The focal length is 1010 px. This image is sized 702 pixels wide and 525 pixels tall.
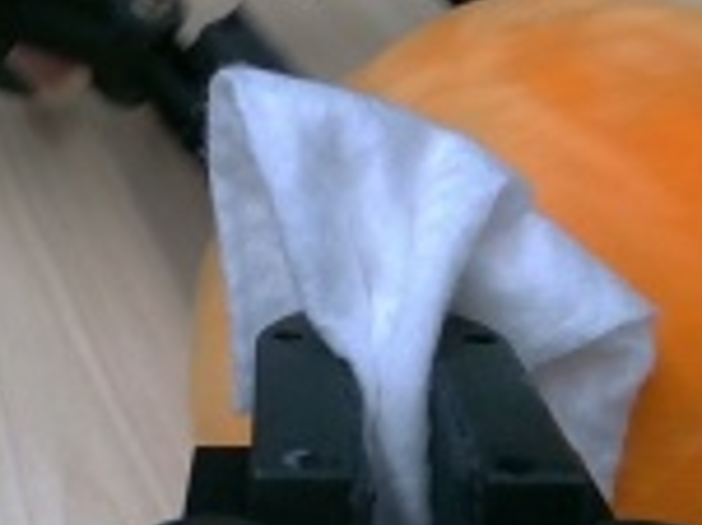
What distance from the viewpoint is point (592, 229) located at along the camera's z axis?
123 mm

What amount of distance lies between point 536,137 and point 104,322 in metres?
0.14

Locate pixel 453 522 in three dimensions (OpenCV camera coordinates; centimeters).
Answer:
(0.8, 2.1, 8.0)

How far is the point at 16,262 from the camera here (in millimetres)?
253

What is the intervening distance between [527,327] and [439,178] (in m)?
0.02

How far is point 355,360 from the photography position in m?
0.10

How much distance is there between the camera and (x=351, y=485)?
7.3cm

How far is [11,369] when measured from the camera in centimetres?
23.1

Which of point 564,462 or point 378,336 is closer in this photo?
point 564,462

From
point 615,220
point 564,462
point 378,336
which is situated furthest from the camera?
point 615,220

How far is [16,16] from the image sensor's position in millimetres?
149

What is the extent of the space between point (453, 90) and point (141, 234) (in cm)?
13.3

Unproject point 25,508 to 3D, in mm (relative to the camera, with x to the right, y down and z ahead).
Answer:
(-69, 52, 208)

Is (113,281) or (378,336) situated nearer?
(378,336)

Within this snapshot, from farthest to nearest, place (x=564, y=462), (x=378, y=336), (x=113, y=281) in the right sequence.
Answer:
(x=113, y=281)
(x=378, y=336)
(x=564, y=462)

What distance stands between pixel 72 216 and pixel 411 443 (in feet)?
0.63

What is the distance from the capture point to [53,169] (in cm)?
27.5

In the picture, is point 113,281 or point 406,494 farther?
point 113,281

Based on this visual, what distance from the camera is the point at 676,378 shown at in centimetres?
11.1

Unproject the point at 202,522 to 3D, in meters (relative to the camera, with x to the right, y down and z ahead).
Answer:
(-0.011, 0.018, 0.070)

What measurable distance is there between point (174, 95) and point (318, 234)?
5.9 cm

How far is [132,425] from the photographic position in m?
0.22
